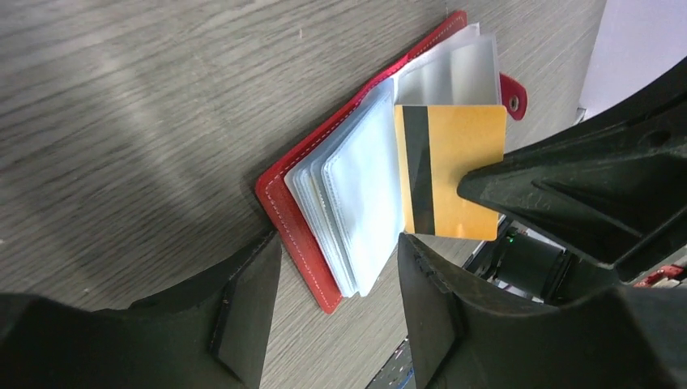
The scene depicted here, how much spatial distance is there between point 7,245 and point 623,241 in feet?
0.74

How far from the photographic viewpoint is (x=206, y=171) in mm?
119

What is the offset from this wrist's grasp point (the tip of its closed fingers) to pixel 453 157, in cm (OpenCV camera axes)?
(5.9, -3.7, 2.8)

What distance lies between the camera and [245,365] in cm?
9.6

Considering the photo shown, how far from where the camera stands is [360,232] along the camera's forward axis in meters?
0.17

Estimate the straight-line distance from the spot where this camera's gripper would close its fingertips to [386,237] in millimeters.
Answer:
50

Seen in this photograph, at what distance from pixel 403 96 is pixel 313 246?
0.09m

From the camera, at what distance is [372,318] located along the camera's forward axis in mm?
250

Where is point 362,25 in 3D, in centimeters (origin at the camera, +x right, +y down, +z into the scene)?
(0.8, -7.2, 14.8)

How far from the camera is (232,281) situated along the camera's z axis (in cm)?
8.9

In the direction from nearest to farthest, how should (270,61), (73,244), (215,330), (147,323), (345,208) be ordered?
(147,323), (215,330), (73,244), (270,61), (345,208)

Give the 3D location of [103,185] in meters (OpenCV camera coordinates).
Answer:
(-0.067, -0.003, 0.097)

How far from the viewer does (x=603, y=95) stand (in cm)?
52.2

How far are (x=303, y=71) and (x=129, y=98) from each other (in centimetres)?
6.2

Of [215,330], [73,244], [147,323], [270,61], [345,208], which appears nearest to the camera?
[147,323]

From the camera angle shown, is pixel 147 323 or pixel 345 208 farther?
pixel 345 208

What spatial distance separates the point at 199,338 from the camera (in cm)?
6.6

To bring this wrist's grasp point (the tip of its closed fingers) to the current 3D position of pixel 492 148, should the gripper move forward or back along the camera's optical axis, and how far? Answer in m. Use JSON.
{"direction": "forward", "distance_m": 0.020}

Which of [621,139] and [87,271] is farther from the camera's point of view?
[621,139]

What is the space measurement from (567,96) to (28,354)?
1.792 feet

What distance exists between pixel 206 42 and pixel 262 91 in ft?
0.08

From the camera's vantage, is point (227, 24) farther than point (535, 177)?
No

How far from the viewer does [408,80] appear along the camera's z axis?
6.88 inches

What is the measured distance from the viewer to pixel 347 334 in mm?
231

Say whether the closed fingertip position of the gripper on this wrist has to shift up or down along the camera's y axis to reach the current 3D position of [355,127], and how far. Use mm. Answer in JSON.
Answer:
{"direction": "up", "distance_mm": 47}

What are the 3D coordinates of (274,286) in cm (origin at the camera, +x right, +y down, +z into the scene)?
(-2.7, 3.5, 13.5)

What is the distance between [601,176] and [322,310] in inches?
6.04
